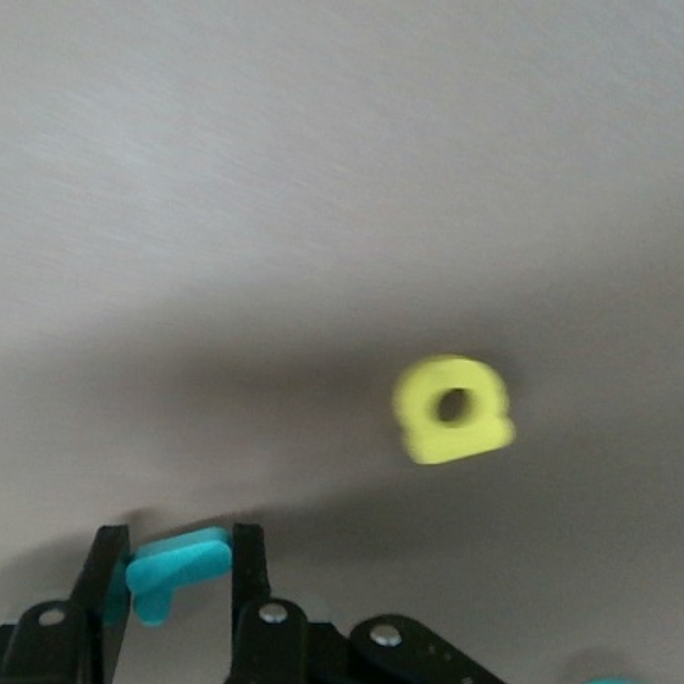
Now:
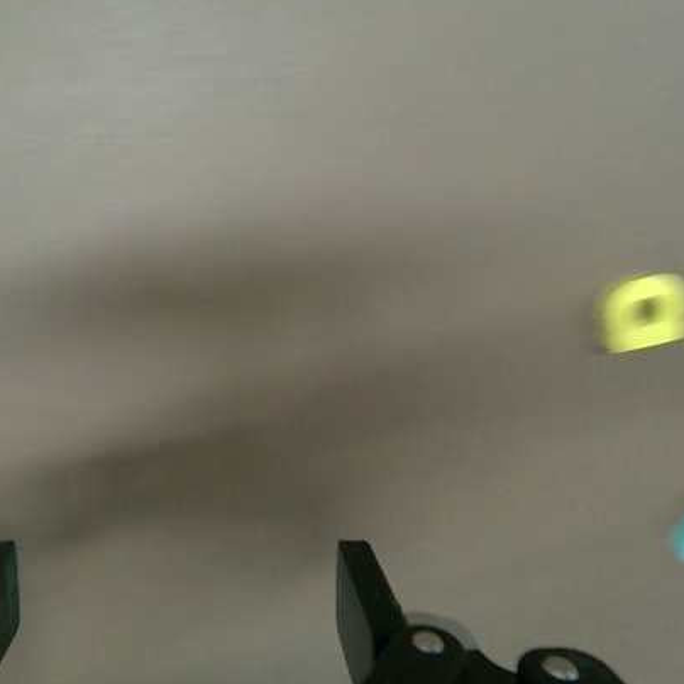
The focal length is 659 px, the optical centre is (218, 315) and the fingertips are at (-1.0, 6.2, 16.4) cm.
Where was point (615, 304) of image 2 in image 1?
[415, 393]
